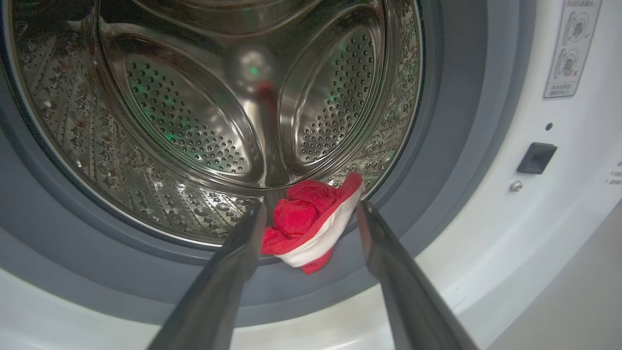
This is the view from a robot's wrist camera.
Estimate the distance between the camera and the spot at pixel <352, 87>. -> Around 462 mm.
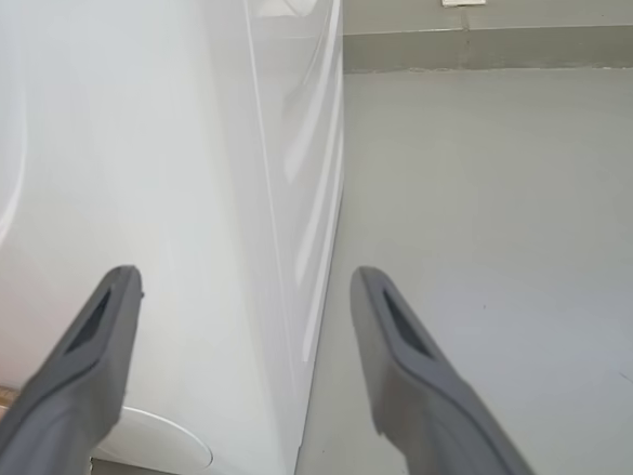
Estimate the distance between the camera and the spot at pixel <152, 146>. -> Around 206 mm.
